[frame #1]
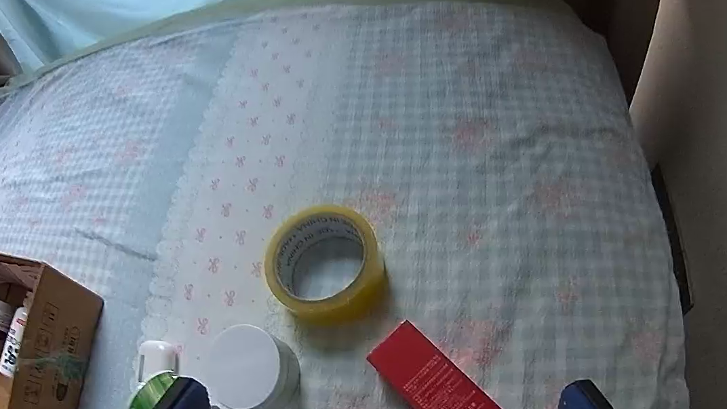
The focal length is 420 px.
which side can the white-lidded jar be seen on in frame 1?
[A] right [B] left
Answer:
[B] left
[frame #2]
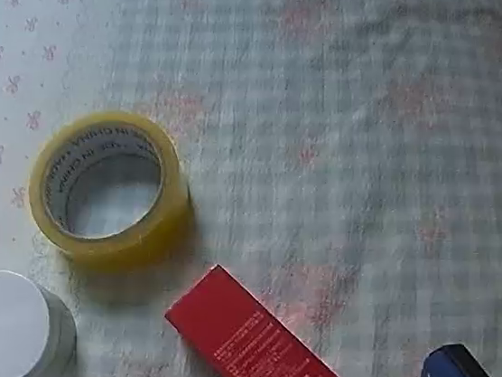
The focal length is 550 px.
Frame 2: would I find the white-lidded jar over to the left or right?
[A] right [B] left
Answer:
[B] left
